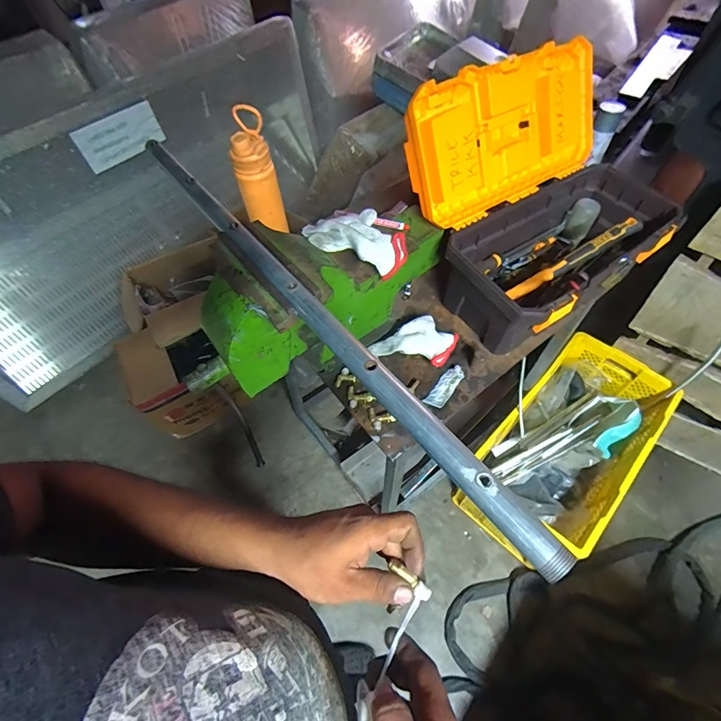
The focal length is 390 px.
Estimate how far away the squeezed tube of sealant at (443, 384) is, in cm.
67.9
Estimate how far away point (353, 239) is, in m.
0.60
